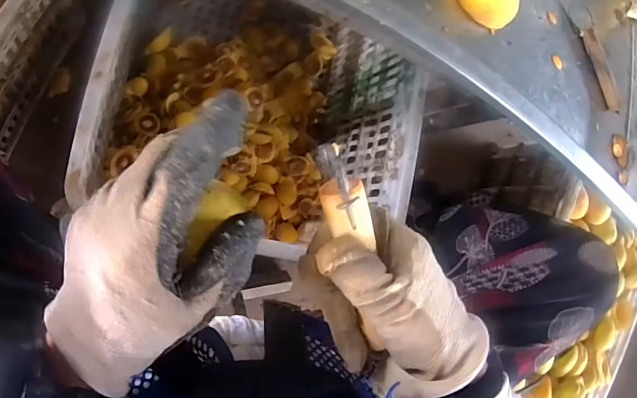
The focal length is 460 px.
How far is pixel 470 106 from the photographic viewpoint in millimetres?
477

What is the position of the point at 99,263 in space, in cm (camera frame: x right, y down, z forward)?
(-9.9, 2.6, 19.3)

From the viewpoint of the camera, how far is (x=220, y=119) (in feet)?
0.626

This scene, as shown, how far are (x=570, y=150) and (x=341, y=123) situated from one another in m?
0.374

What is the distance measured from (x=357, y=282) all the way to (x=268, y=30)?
1.996 ft

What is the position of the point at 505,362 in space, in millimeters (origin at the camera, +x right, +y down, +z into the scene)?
(178, 144, 387)

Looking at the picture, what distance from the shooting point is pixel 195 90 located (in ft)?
2.066

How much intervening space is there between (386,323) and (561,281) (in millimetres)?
254

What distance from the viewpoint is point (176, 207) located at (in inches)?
7.41

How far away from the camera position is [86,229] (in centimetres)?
20.1

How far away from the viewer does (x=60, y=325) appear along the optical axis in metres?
0.208

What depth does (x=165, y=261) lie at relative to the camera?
0.195 metres

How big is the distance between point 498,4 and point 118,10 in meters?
0.362

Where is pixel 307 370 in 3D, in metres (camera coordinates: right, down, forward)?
(-0.006, 0.110, 0.284)

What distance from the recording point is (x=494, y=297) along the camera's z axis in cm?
40.7

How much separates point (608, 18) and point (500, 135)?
467 millimetres

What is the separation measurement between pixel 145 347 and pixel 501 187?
0.786m

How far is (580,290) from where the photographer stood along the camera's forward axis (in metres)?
0.395
